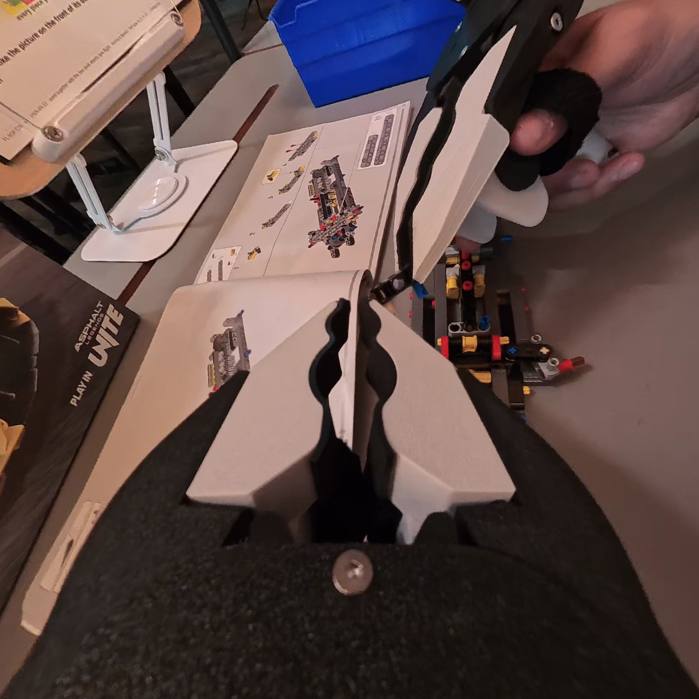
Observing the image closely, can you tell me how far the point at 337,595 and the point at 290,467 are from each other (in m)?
0.03

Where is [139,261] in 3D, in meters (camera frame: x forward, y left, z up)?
(0.393, 0.247, 0.104)

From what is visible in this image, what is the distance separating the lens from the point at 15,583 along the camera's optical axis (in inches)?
9.48

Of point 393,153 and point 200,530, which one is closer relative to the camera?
point 200,530

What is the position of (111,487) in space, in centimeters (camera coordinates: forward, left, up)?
(25.2, 17.6, -10.1)

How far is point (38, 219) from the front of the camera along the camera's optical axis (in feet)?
6.65

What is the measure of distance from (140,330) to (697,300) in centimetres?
43.4

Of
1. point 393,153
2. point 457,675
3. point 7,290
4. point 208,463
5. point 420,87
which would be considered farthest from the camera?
point 420,87

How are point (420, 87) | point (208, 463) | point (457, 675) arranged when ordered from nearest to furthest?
point (457, 675)
point (208, 463)
point (420, 87)

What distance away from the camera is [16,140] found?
0.866 ft

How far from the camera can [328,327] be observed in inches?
4.59

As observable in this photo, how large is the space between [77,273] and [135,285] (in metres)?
0.12

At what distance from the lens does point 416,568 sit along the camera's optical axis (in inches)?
2.00

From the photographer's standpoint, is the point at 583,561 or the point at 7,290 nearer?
the point at 583,561

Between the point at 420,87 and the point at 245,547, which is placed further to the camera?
the point at 420,87

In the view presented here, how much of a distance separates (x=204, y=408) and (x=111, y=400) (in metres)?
0.28

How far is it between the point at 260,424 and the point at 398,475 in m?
0.03

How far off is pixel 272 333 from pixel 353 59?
1.194ft

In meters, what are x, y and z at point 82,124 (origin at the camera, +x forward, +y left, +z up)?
(0.284, 0.227, 0.192)

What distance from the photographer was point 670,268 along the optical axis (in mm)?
197

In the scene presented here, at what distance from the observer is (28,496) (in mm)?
248

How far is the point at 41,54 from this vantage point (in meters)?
0.28

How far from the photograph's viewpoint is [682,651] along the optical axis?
0.421 feet
